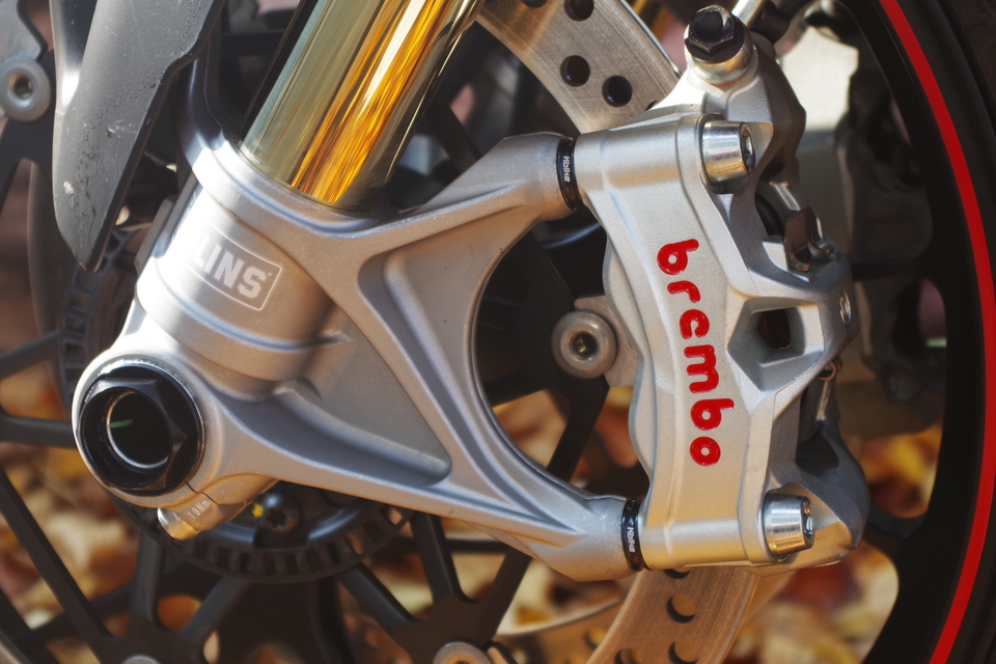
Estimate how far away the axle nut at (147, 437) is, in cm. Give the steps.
Edge pixels: (140, 364), (140, 494)
Actual size: about 3.5 cm
Size in the image = 494 - 364 = 130 px
Focal length: about 2260 px
Depth = focal length * actual size / size in the image = 2260 * 3.5 / 130 = 60.8 cm
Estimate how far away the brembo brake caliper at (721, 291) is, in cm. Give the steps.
Edge pixels: (696, 14), (788, 571)
Actual size: about 15.2 cm
Size in the image = sqrt((788 - 696)^2 + (571 - 14)^2) = 565 px
Depth = focal length * actual size / size in the image = 2260 * 15.2 / 565 = 60.8 cm
